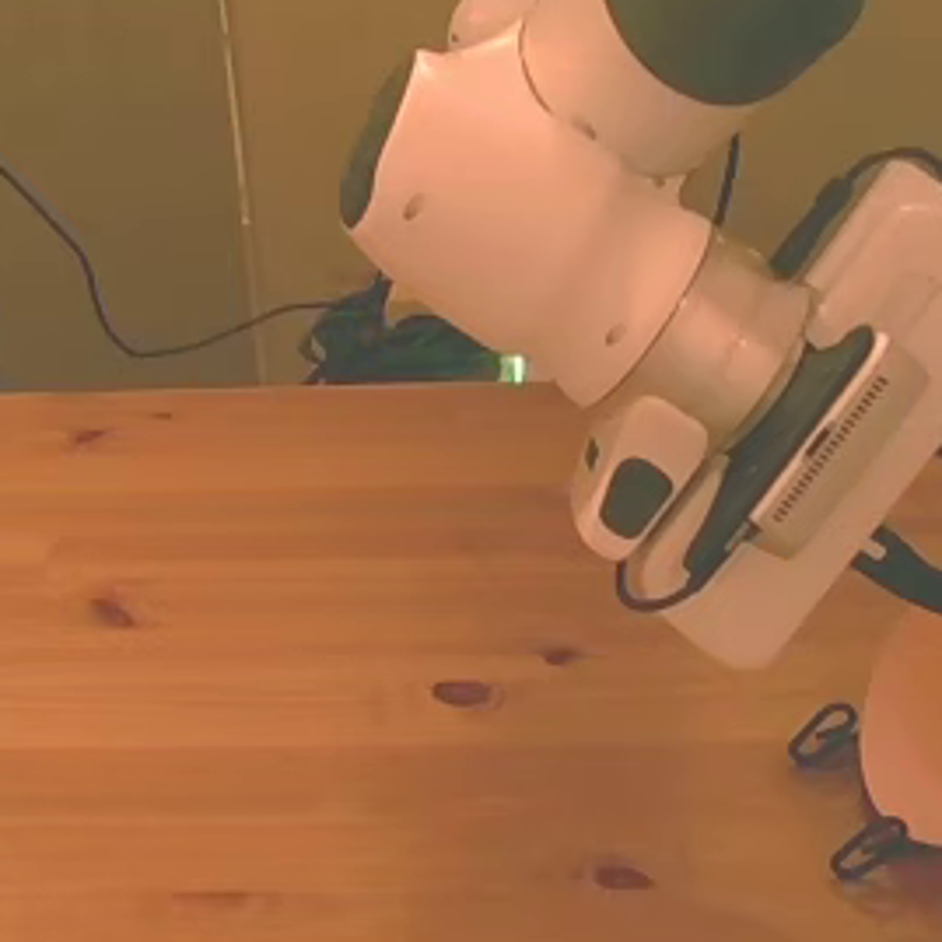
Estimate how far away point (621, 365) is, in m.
0.51
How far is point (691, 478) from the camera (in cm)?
53.0
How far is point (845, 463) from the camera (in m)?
0.54
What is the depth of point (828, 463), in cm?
54.2
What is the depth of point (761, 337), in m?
0.51
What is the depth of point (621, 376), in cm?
52.5
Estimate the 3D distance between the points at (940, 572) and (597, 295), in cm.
18.8
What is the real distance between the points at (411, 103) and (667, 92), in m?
0.09
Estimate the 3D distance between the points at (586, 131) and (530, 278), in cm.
7.6
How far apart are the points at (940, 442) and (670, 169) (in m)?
0.15
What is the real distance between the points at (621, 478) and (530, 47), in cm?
17.5
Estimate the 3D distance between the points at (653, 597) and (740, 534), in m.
0.04
